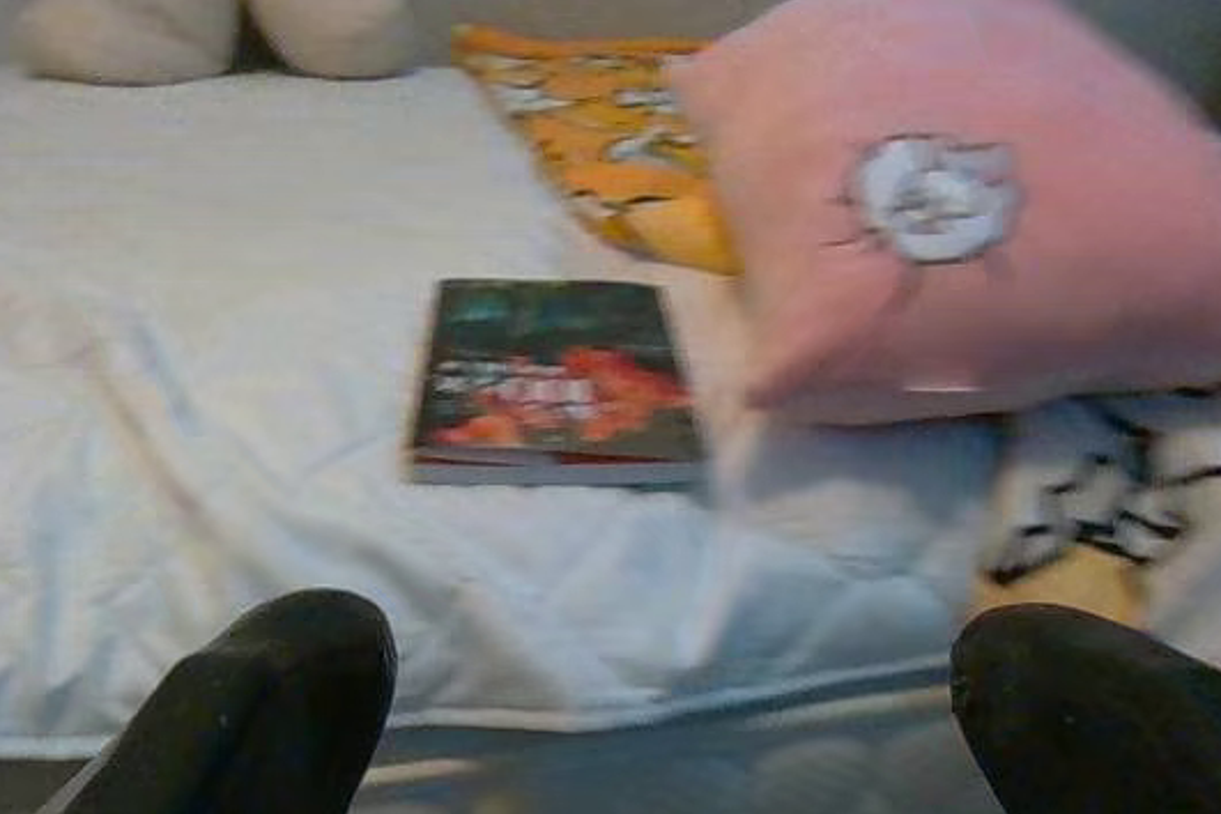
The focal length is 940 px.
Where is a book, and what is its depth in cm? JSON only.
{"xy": [555, 385], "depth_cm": 49.0}
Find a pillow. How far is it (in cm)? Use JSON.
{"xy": [983, 219], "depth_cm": 42.4}
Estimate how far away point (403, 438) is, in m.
0.447
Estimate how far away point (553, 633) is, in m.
0.397
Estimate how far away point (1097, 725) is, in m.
0.078
